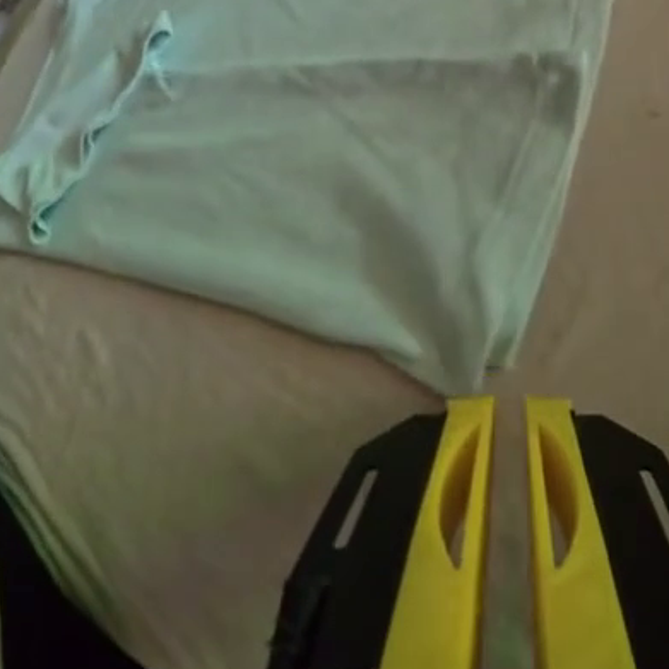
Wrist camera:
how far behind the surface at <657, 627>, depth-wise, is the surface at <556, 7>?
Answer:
16.4 centimetres
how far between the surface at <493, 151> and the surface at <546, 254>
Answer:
5.8 centimetres
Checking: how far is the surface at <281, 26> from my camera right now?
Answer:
30.2 centimetres
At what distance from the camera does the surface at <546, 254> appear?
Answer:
19.7 centimetres
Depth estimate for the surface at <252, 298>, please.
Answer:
26.9 centimetres
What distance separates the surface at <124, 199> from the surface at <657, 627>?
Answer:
38.0 centimetres
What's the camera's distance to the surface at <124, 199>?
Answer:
34.1 centimetres
